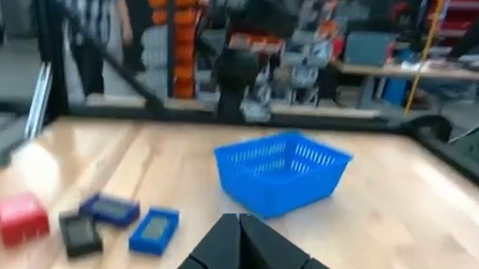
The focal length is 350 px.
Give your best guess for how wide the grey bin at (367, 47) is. around 9.2 in
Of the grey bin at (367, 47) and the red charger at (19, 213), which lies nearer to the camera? the red charger
